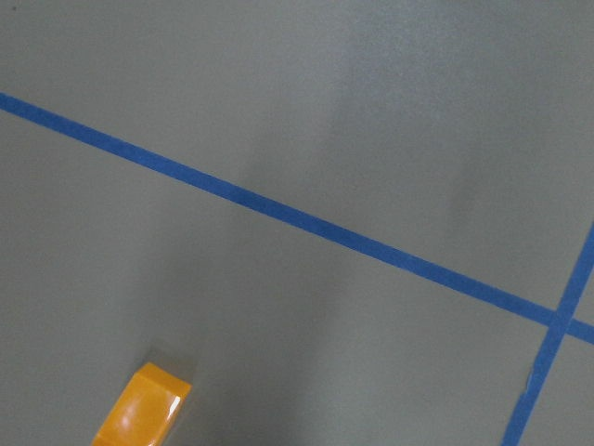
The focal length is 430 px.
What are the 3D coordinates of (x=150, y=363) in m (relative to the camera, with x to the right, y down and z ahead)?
(-0.090, 0.086, 0.261)

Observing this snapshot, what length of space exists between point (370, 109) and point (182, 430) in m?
0.225

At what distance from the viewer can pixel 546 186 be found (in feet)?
0.814

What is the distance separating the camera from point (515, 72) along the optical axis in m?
0.248

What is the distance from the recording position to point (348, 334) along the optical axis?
10.07 inches

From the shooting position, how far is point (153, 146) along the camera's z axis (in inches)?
10.27

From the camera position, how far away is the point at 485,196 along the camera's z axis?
9.85 inches

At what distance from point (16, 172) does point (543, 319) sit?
330mm

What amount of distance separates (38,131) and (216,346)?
0.172 meters

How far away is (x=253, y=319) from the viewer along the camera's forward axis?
0.849 ft

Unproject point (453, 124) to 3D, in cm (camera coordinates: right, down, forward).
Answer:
(9.1, -5.6, 25.1)

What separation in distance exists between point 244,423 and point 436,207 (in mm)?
173

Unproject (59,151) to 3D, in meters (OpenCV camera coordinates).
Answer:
(-0.147, -0.043, 0.264)

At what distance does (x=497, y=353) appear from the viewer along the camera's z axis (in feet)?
0.823

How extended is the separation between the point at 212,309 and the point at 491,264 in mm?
168

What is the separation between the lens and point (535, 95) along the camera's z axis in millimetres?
248

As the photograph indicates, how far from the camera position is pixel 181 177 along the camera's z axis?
0.260 meters

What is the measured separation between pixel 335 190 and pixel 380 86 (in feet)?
0.217
